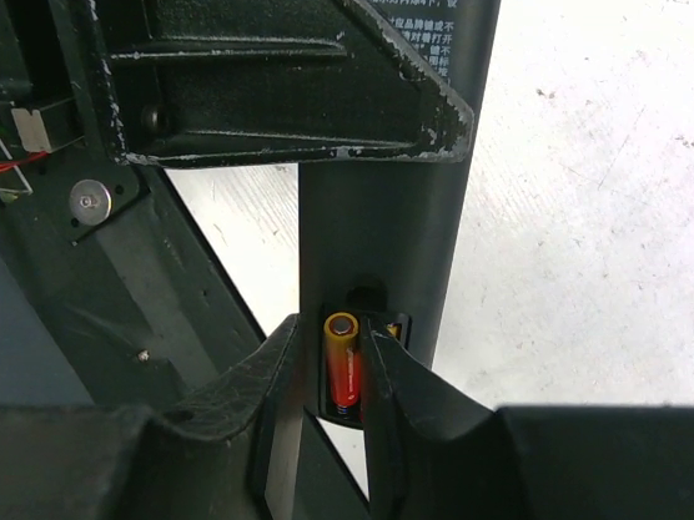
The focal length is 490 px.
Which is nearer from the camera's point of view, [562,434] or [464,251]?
[562,434]

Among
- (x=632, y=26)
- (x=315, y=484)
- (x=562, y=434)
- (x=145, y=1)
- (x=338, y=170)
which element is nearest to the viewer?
(x=562, y=434)

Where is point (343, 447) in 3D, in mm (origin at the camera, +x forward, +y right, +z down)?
(316, -2, 121)

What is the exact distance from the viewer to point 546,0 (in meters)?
0.264

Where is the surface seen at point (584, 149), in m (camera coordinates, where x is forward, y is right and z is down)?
(0.271, 0.131, -0.061)

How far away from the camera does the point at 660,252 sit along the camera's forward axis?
27.2 cm

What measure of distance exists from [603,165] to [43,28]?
26.6 cm

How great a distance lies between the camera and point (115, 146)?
4.20 inches

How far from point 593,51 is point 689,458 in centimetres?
28.5

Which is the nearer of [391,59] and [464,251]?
[391,59]

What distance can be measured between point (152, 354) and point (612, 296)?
0.289 m

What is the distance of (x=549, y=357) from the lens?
28.9 cm

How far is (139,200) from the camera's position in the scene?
0.314m

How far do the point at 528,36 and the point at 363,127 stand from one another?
20.2 cm

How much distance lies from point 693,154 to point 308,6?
25.0cm

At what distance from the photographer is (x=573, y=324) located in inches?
11.19

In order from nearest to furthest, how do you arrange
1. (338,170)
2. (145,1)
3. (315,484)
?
(145,1) → (338,170) → (315,484)

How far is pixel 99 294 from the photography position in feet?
1.078

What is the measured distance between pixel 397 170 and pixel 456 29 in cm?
3.8

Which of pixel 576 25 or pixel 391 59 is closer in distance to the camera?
pixel 391 59

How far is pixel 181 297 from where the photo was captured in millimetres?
320

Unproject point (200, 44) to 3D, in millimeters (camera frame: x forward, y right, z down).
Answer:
(106, -32, -47)

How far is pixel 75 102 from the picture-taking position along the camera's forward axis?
0.104 metres
